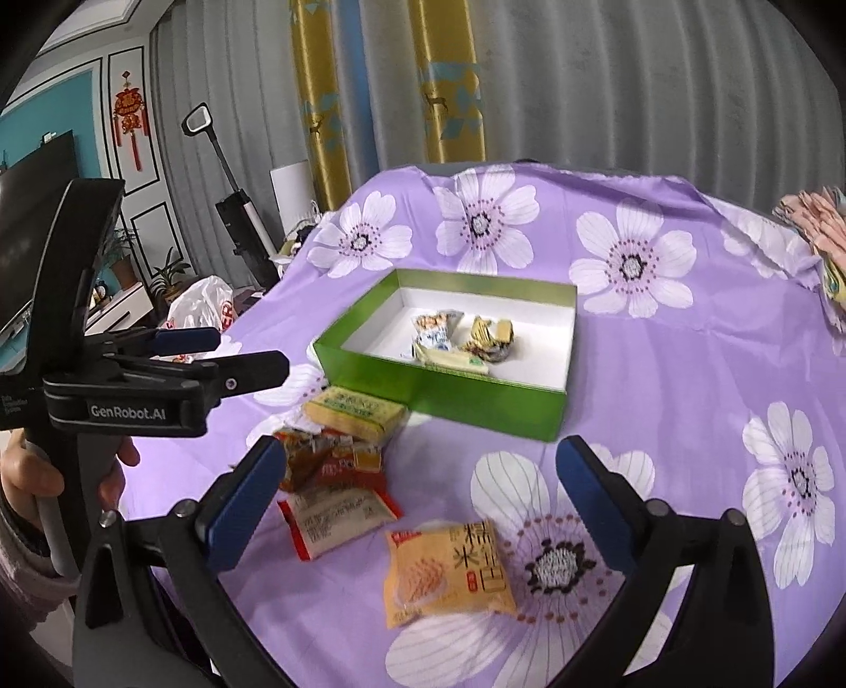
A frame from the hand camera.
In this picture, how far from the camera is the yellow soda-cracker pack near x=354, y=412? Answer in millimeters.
about 322 millimeters
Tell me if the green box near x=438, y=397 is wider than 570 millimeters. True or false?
false
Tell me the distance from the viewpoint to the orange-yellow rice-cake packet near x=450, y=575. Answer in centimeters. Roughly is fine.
about 18 centimeters
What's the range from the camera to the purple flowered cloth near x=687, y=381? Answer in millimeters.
about 302 millimeters
